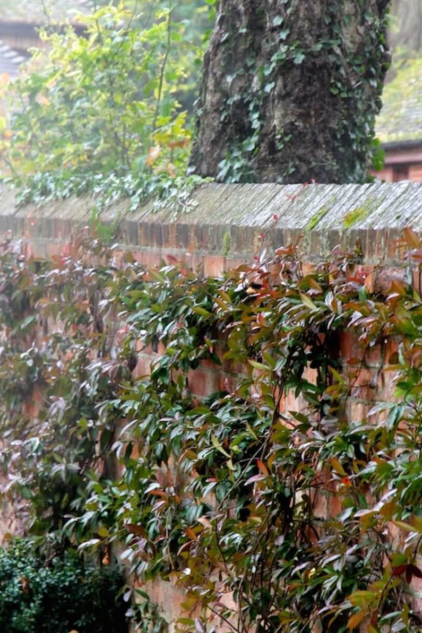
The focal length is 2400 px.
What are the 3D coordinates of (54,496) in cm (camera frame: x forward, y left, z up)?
(1095, 71, -82)

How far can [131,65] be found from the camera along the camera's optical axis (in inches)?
540

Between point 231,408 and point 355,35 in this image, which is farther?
point 355,35

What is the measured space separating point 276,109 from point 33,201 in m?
2.84

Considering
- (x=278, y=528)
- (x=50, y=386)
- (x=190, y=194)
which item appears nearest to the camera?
(x=278, y=528)

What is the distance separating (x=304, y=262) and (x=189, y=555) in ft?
4.22

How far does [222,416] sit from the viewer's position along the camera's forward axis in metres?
7.89

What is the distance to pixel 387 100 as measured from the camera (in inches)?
1475

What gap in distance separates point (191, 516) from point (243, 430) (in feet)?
2.03

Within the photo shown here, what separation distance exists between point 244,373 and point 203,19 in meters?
37.7

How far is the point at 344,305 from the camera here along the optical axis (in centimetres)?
666

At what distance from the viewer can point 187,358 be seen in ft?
27.6

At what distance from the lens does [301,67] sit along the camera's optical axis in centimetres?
1037

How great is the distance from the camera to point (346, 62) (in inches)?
414

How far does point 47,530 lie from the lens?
1097cm

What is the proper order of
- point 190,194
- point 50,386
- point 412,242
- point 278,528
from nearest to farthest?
1. point 412,242
2. point 278,528
3. point 190,194
4. point 50,386

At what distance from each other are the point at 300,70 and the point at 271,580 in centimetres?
356

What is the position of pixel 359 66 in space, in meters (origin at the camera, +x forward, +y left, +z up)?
(10.67, -0.66, 1.11)

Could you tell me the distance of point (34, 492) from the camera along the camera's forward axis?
10958mm

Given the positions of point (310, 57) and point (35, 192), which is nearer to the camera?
point (310, 57)

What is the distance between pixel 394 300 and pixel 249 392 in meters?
1.64

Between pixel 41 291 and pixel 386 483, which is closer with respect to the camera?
pixel 386 483

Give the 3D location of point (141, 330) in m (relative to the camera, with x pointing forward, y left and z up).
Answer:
(9.32, 0.27, -0.05)
